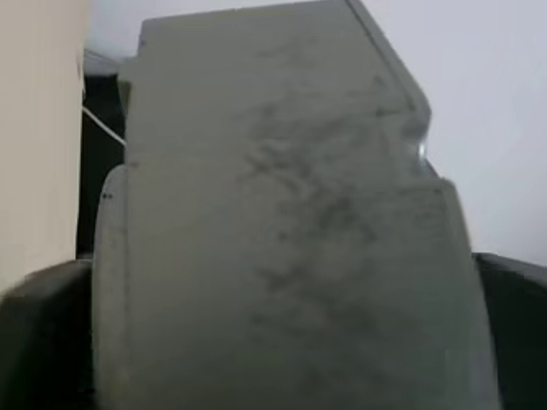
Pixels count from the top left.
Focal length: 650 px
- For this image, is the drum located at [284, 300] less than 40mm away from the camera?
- no
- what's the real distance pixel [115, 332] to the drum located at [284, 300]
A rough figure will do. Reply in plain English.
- 19mm or so.
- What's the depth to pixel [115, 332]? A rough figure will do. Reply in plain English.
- Depth: 70mm.
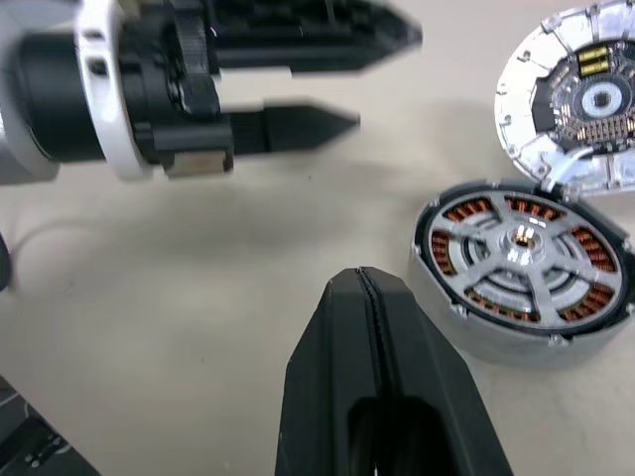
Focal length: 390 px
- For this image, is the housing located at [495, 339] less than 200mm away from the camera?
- yes
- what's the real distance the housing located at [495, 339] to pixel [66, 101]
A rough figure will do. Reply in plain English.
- 180mm or so.
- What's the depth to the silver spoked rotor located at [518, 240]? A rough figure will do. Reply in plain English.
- Depth: 171mm.
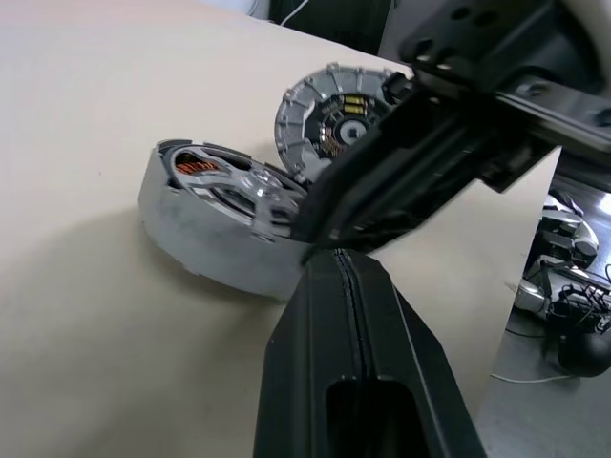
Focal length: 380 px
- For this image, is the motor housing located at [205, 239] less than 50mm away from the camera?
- no
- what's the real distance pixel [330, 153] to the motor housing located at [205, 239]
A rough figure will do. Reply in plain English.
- 92mm or so.
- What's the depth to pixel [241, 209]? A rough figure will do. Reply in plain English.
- Depth: 137mm.
